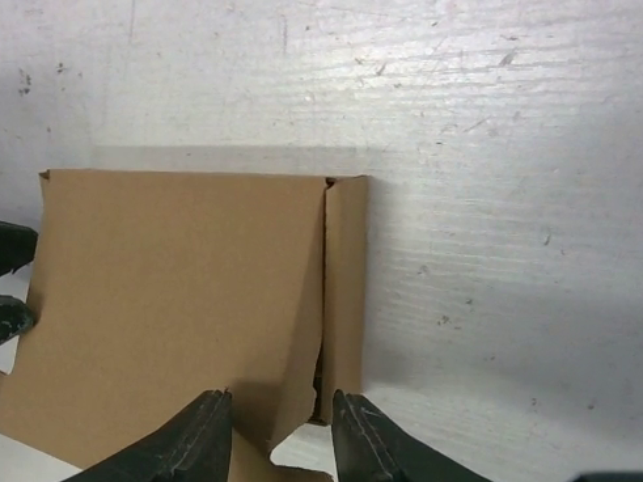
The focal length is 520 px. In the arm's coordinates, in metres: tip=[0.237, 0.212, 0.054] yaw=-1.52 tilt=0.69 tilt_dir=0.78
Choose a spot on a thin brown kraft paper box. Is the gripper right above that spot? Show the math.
Thin brown kraft paper box: pixel (180, 284)
Where the gripper would land: (274, 377)
Gap right in the image ≈ -0.041 m
Gap up in the image ≈ 0.018 m
Image right, in the arm's axes = (cos(yaw), sin(yaw)) = (cos(-1.52), sin(-1.52)) = (0.051, -0.999)
Image up, in the arm's axes = (-sin(yaw), cos(yaw)) = (0.999, 0.051)
Move = gap right × image right + gap up × image up = -0.041 × (0.051, -0.999) + 0.018 × (0.999, 0.051) = (0.016, 0.042) m
Goal = tip + move = (0.237, 0.212) + (0.016, 0.042) = (0.253, 0.254) m
Distance to move = √(0.016² + 0.042²) = 0.045 m
Lined up (within 0.02 m)? 0.045 ≥ 0.02, so no
